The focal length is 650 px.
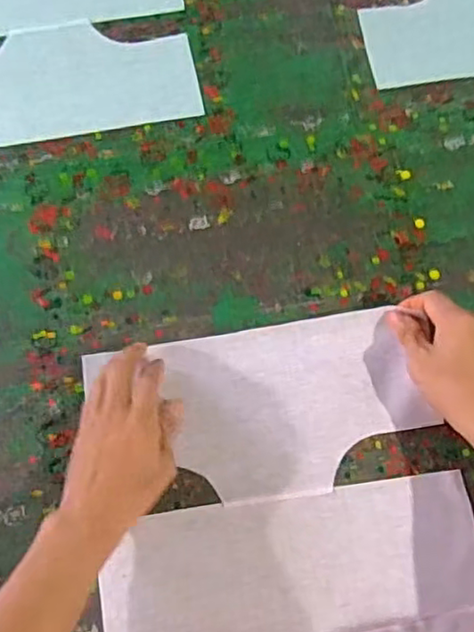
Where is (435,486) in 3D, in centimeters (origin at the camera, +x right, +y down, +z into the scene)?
(16.5, 14.2, 52.8)

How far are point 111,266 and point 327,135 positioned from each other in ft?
0.85

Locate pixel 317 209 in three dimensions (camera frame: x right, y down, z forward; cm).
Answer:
(7.9, -10.4, 64.6)

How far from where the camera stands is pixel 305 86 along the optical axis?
0.71 m

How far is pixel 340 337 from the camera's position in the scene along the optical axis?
0.58 m

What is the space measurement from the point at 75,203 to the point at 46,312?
0.12m

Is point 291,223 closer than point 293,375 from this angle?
No

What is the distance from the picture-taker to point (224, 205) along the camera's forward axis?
652 millimetres

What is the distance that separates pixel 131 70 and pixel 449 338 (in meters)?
0.46

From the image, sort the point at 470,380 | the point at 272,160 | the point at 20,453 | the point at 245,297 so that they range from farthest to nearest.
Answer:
the point at 272,160 > the point at 245,297 > the point at 20,453 > the point at 470,380

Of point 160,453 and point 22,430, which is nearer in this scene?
point 160,453

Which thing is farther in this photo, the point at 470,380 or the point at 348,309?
the point at 348,309

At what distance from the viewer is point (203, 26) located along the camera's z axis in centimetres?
75.0

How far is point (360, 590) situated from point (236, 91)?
51.2cm

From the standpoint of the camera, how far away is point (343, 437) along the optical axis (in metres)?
0.55

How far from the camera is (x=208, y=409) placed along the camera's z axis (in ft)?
1.84

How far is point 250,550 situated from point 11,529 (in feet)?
0.65

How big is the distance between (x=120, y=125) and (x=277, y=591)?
0.49m

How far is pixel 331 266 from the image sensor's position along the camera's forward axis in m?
0.62

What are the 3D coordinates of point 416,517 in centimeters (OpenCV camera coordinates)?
(14.8, 16.6, 52.0)

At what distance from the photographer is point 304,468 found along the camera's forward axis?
538mm

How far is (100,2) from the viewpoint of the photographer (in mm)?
776

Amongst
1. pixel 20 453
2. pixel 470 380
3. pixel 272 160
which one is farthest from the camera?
pixel 272 160
